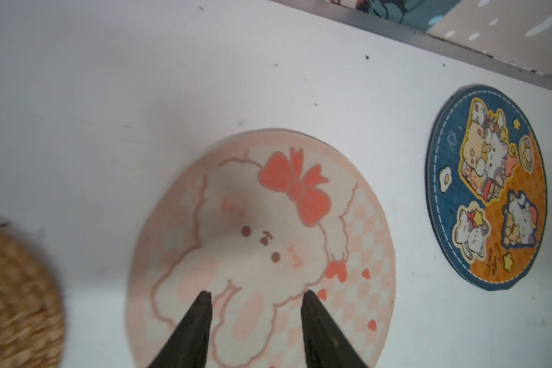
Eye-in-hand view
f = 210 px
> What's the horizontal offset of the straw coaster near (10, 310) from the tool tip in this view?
left by 108 millimetres
